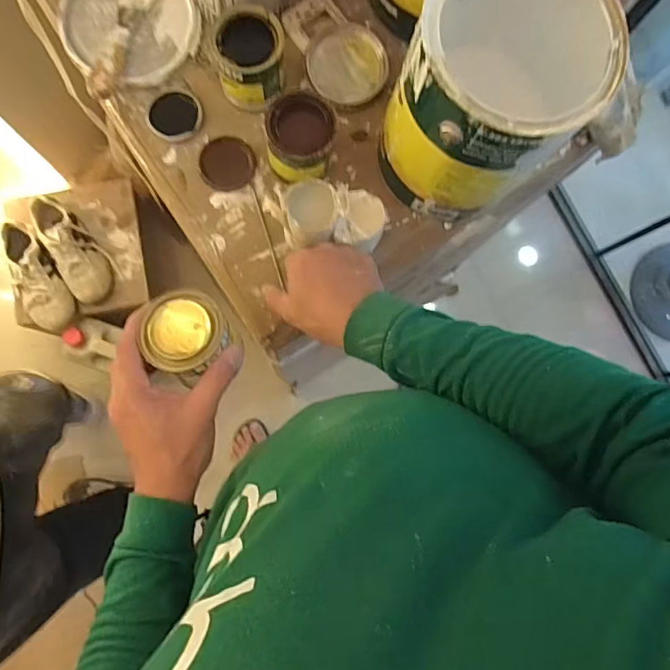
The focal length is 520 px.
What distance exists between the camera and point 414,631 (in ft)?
0.66

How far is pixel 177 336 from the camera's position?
16.95 inches

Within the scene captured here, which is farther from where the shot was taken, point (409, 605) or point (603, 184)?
point (603, 184)

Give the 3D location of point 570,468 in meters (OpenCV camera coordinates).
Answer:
(0.164, 0.093, 0.358)

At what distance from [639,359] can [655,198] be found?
1.857ft

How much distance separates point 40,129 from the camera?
4.314 feet

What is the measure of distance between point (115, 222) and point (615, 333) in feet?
4.59

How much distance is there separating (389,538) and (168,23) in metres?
0.59

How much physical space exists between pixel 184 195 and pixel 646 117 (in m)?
1.64

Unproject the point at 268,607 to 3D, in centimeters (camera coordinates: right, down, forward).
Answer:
(-2.9, 11.7, 22.1)

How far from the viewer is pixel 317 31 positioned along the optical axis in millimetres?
584

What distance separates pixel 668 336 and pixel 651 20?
903 mm

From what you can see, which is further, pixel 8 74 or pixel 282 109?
pixel 8 74

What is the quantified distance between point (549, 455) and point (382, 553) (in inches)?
7.18

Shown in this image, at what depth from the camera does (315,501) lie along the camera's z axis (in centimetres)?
28.6

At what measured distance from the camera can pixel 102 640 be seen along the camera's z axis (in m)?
0.38

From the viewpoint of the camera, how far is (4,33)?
117.2cm

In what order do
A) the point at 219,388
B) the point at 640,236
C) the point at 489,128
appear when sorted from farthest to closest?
the point at 640,236 > the point at 219,388 > the point at 489,128

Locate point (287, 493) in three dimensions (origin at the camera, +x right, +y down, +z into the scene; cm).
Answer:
(-2.9, 9.5, 30.7)

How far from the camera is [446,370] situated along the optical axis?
0.41 m

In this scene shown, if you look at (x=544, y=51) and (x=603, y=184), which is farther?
(x=603, y=184)

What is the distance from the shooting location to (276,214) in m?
0.50

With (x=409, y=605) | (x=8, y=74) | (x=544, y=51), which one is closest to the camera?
(x=409, y=605)
